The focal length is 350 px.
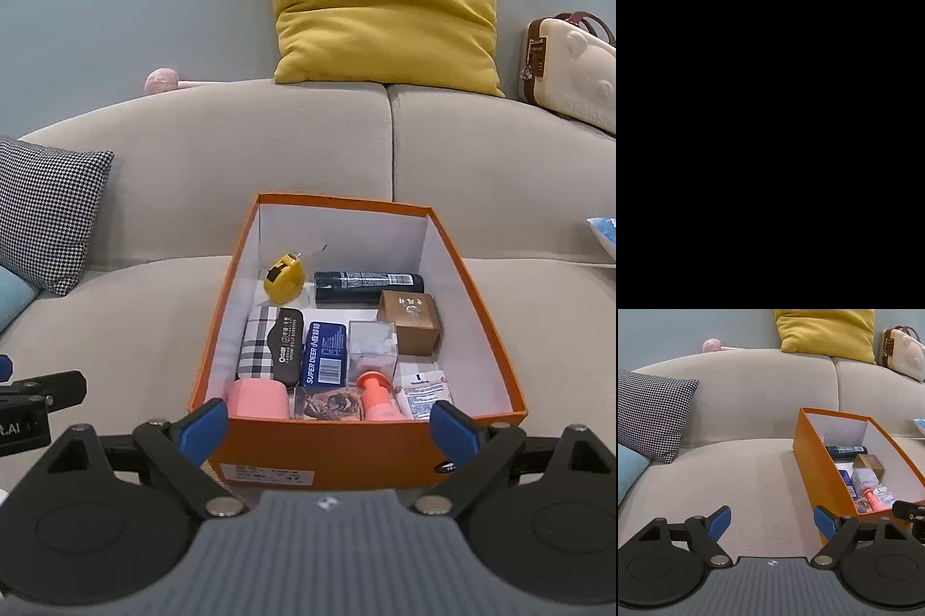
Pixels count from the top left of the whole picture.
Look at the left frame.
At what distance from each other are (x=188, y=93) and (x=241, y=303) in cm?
41.3

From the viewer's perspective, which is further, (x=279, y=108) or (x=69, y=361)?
(x=279, y=108)

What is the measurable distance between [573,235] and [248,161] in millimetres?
596

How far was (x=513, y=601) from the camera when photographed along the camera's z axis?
0.029 meters

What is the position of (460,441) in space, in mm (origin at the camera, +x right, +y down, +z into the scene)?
(47, 41, 97)

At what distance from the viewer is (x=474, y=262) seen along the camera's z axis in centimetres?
53.5

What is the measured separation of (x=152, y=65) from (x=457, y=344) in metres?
0.757

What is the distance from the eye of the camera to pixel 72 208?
47.5 centimetres

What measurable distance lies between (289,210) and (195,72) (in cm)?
44.9

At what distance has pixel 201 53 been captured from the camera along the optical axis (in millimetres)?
551

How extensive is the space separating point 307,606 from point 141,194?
24.60 inches

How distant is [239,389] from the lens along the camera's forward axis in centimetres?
28.1

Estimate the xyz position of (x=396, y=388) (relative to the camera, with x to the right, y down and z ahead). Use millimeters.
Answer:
(85, 77, 327)

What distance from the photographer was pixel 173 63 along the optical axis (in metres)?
0.559

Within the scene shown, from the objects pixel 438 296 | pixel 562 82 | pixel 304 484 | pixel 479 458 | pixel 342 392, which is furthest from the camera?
pixel 562 82

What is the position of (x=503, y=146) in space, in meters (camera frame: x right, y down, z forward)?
(0.320, -0.279, 0.489)

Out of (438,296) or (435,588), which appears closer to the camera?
(435,588)

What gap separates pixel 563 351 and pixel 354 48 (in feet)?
1.807

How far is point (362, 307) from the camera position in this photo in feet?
1.424

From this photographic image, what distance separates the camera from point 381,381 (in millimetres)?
315

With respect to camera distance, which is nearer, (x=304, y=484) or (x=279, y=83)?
(x=304, y=484)

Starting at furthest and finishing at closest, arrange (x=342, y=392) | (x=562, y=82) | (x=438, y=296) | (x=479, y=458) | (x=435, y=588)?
(x=562, y=82)
(x=438, y=296)
(x=342, y=392)
(x=479, y=458)
(x=435, y=588)

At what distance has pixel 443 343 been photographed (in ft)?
1.142
